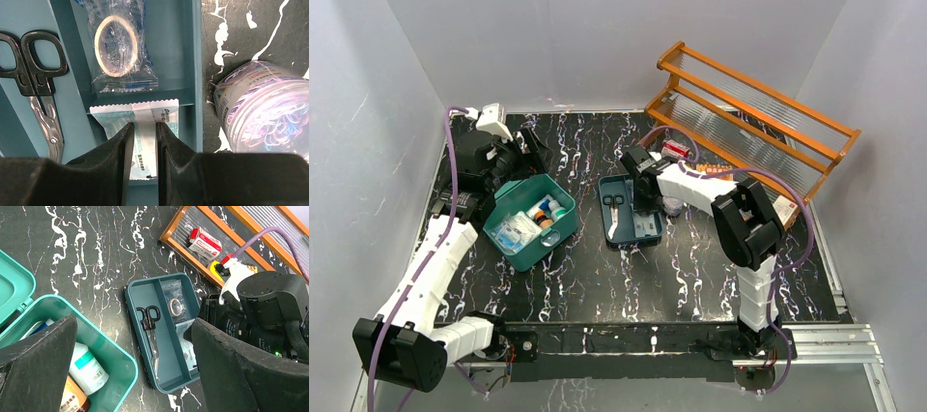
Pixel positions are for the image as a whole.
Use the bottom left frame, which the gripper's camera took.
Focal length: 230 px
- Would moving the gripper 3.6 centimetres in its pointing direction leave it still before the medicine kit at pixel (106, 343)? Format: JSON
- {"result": true}
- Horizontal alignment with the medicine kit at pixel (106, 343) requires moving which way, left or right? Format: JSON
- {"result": "left"}
